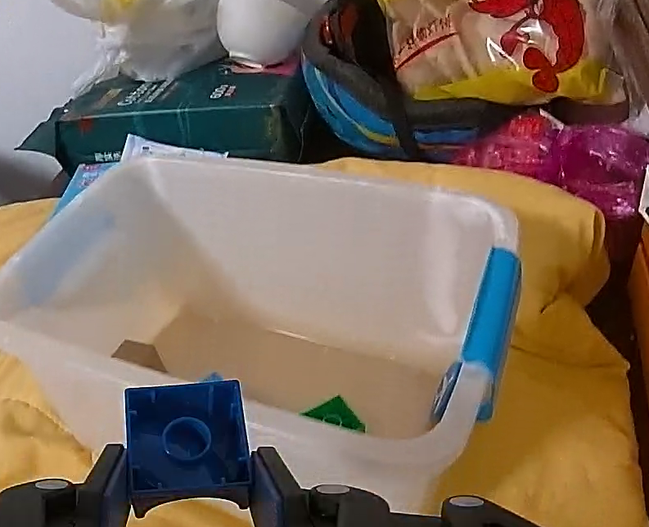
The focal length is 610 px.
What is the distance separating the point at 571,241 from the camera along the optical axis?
396 millimetres

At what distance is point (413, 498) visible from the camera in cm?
26.5

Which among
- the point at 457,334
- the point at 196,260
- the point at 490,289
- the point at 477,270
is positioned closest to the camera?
the point at 490,289

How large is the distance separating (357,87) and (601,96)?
221 mm

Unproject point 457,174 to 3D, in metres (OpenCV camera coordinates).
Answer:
(0.111, -0.073, 0.495)

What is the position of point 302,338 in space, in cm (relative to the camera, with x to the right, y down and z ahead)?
(-1.6, 5.6, 45.4)

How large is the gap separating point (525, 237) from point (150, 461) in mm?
344

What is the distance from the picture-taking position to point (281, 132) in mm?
592

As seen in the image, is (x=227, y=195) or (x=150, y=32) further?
(x=150, y=32)

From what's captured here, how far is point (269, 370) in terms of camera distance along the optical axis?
437 millimetres

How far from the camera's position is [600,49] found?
1.520 feet

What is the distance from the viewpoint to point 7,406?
1.333ft

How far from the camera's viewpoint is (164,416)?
0.134m

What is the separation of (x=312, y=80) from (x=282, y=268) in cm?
23.9

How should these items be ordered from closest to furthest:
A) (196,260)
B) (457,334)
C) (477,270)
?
1. (477,270)
2. (457,334)
3. (196,260)

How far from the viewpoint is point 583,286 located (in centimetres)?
42.0

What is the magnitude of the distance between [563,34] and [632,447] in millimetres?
321

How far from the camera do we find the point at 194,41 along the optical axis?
646 mm

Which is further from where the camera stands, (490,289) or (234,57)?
(234,57)

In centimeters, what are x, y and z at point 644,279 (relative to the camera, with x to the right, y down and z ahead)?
(25.6, 0.7, 43.6)

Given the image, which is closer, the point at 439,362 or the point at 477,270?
the point at 477,270

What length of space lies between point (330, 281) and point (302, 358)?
0.064m
